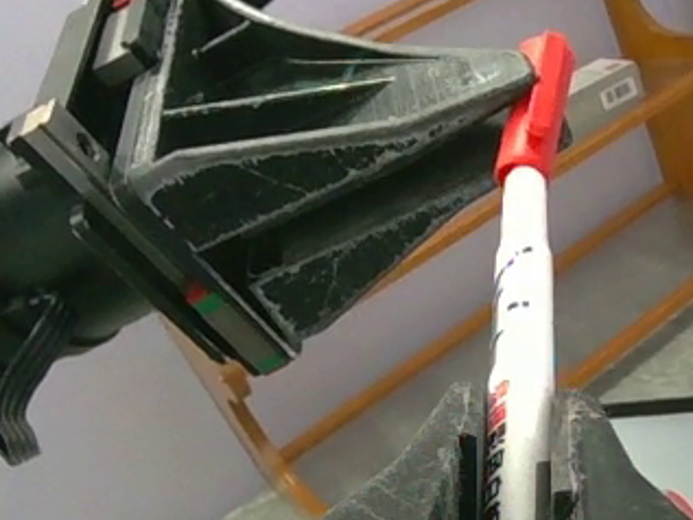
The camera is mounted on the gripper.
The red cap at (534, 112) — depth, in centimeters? approx. 18.9 cm
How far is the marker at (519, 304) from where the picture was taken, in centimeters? approx. 15.4 cm
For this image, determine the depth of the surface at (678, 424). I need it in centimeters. approx. 31.7 cm
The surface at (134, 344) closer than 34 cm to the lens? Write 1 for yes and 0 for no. 0
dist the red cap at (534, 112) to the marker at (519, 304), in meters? approx. 0.052 m
